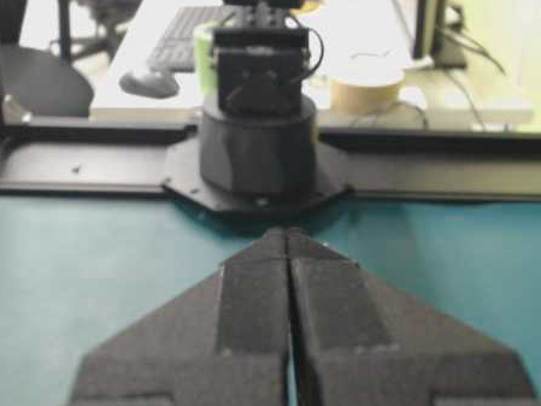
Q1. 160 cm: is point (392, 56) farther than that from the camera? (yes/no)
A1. no

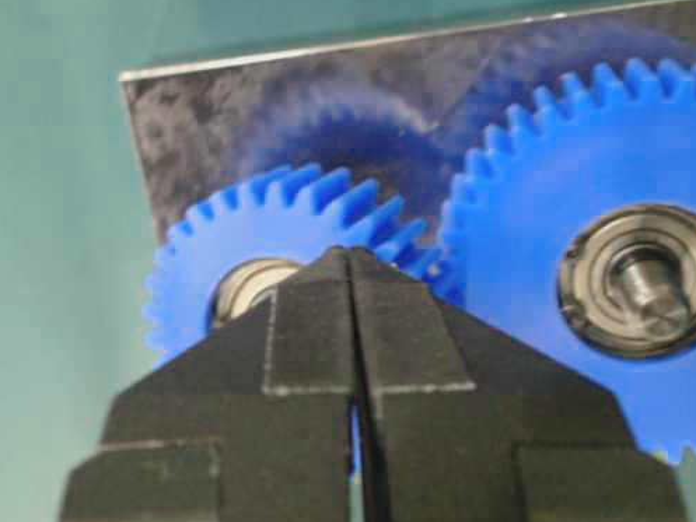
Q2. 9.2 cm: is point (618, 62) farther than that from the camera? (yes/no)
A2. yes

